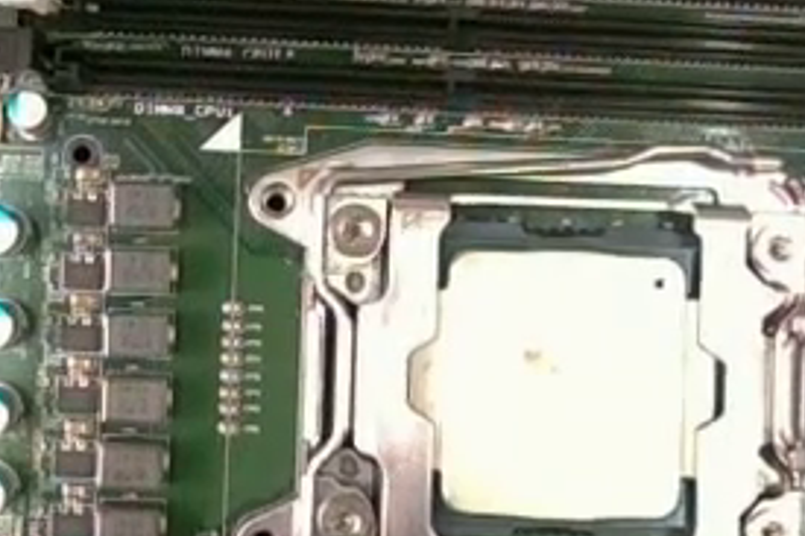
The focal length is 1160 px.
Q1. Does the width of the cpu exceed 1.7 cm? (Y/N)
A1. Y.

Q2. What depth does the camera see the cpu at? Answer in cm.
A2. 18.7 cm.

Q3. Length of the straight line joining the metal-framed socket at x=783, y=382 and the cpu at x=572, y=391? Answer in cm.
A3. 3.6 cm.

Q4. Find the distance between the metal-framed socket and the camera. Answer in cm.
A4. 19.0 cm.

